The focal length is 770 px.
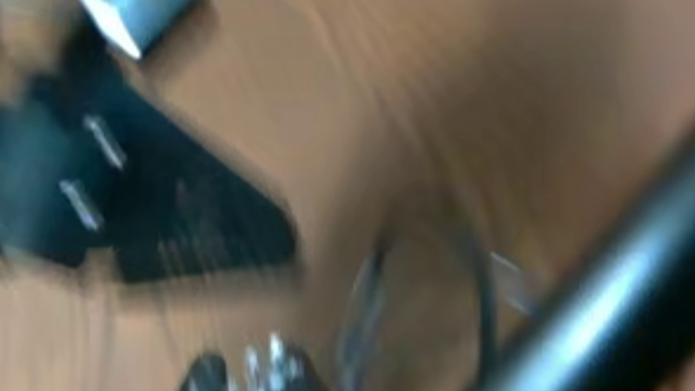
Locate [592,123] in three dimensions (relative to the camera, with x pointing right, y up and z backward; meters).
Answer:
(0.104, 0.032, -0.347)

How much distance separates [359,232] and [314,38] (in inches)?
7.62

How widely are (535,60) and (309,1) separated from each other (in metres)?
0.237

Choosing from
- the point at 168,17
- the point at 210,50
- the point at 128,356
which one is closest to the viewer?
the point at 168,17

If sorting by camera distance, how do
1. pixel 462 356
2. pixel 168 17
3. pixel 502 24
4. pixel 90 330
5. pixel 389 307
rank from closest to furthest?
pixel 168 17, pixel 462 356, pixel 389 307, pixel 502 24, pixel 90 330

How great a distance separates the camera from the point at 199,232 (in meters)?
0.233

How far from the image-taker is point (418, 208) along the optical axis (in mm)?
385

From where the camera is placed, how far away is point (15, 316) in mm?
606

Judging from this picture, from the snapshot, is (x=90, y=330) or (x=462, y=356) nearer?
(x=462, y=356)

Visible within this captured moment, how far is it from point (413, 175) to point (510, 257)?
3.22 inches

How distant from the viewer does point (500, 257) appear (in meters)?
0.338

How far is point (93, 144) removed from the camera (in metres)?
0.229

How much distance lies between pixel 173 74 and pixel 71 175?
0.460 meters

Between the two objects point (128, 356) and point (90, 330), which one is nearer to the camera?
point (128, 356)

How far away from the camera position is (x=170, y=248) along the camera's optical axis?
0.759ft

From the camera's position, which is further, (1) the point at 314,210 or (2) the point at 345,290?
(1) the point at 314,210

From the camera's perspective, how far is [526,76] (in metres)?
0.387

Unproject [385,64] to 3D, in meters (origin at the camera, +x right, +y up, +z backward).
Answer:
(0.021, 0.080, -0.470)

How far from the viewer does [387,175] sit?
41.2cm

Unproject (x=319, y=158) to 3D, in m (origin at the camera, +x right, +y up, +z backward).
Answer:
(-0.018, 0.022, -0.459)

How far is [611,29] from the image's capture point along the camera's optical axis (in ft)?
1.211

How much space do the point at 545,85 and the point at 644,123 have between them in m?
0.058

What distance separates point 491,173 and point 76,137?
20.4 cm
